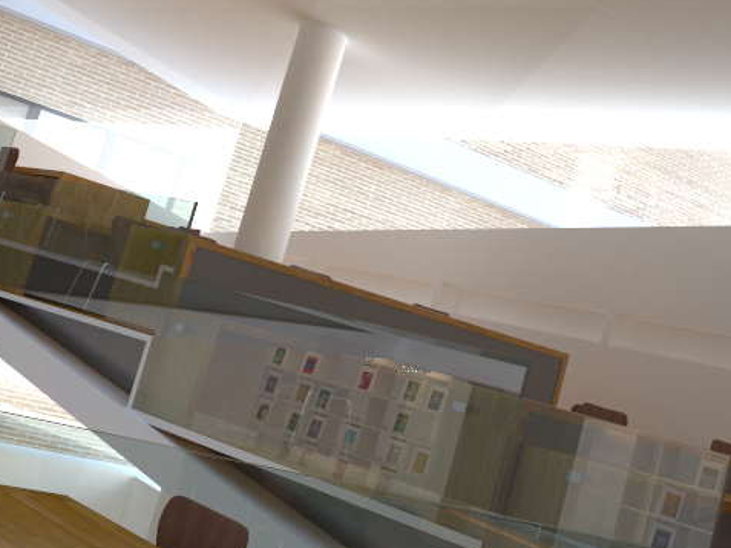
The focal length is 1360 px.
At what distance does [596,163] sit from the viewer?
11350mm

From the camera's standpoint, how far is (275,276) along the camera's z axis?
833 cm

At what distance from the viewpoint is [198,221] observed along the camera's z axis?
53.1 ft

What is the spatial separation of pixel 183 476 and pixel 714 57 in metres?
6.13

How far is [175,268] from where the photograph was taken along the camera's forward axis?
7.94 m

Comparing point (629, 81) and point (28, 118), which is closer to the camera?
point (629, 81)

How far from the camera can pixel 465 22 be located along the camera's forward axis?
398 inches

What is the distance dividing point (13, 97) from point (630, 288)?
7.46 m

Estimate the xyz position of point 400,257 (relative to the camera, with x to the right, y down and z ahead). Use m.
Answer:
(0.34, -0.16, 12.97)

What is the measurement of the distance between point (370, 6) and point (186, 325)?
156 inches

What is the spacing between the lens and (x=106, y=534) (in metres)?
3.18

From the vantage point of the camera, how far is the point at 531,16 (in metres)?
9.40

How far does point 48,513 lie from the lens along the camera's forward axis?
10.7 feet

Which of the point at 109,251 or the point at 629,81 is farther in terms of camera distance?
the point at 629,81

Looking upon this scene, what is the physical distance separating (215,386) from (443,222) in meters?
5.74

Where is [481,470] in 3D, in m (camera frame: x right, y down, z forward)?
(0.50, 0.83, 5.81)

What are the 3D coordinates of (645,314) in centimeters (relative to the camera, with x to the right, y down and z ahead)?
(215, 31, 1033)

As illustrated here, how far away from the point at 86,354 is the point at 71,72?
22.8ft

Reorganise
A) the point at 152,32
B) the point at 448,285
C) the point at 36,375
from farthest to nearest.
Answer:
the point at 152,32 > the point at 448,285 > the point at 36,375

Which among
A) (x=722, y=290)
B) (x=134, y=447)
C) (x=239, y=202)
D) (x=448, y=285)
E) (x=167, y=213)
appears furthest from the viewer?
(x=239, y=202)

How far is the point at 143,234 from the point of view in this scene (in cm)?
828

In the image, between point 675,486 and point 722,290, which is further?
point 722,290

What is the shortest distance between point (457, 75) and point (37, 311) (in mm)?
4149
